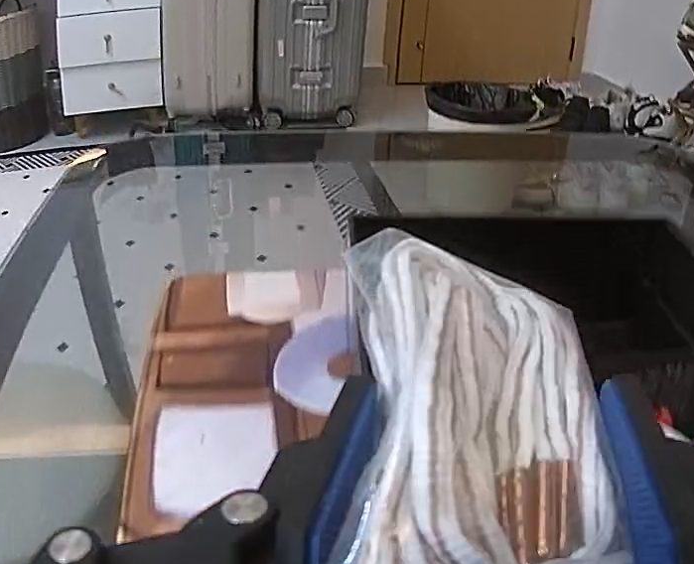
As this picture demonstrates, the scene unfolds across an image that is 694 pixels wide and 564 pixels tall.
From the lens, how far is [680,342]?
0.283m

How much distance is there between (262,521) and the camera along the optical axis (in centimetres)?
8.0

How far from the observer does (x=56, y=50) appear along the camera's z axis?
5.964 feet

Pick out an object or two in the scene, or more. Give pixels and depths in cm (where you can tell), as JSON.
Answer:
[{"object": "black box", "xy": [658, 289], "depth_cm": 30.4}, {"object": "glass table", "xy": [3, 368]}]

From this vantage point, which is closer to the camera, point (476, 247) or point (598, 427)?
point (598, 427)

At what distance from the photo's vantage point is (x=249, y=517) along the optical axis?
8.1 centimetres

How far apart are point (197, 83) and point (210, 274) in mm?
1634

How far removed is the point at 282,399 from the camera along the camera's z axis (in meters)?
0.292

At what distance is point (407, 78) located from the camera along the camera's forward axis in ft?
8.163

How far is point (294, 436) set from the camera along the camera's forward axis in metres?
0.271

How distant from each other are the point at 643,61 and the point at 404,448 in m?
2.542

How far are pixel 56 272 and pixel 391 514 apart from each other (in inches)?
14.67

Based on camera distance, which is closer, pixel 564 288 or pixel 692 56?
pixel 564 288

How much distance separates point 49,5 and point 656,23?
91.07 inches

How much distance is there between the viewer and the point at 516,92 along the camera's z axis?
138.0 centimetres

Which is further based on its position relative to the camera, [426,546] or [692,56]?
[692,56]

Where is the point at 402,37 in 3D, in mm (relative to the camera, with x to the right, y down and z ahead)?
(201, -1009, 2379)

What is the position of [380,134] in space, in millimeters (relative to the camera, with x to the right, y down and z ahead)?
(34, -157, 638)
